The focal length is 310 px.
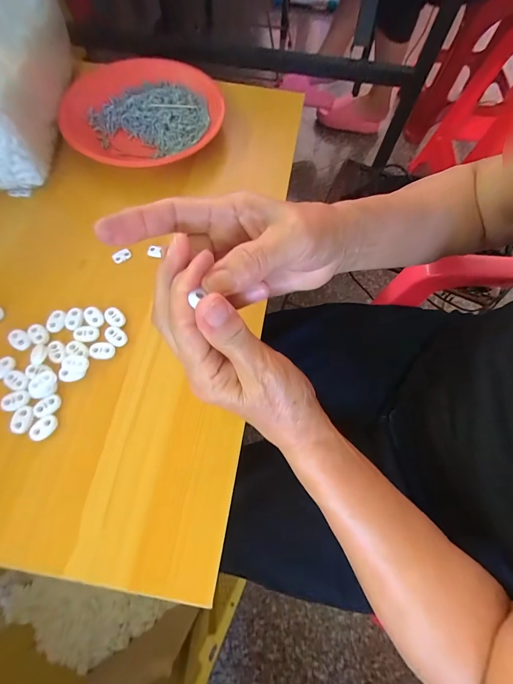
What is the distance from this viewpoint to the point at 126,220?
17.7 centimetres

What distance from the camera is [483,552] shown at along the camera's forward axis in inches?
11.23

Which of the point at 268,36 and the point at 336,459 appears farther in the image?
the point at 268,36

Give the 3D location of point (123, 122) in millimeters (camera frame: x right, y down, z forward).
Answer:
(-169, -279, 392)

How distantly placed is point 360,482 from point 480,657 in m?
0.113

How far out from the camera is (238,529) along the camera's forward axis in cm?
35.5

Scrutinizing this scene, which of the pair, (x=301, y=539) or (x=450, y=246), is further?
(x=301, y=539)

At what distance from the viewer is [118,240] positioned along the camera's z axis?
0.179 metres

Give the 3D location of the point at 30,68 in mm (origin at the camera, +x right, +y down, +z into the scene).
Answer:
(-236, -286, 322)

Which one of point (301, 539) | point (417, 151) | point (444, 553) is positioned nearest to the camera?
point (444, 553)

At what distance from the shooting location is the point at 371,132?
1166 mm

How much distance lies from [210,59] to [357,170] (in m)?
0.350

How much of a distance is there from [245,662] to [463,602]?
640 millimetres

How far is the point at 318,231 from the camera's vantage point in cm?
19.0

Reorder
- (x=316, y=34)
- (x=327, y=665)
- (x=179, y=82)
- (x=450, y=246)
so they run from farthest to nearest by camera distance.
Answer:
(x=316, y=34)
(x=327, y=665)
(x=179, y=82)
(x=450, y=246)

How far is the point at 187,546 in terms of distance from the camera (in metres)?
0.241

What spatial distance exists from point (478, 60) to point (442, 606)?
1558 millimetres

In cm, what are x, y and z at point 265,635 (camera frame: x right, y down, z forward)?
(1.9, 60.3, 63.3)

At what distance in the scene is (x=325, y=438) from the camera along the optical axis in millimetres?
218

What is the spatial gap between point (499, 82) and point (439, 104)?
22.7 centimetres

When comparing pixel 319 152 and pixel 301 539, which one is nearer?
pixel 301 539

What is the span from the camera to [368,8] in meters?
0.552

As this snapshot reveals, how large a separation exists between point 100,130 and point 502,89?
1.376 meters
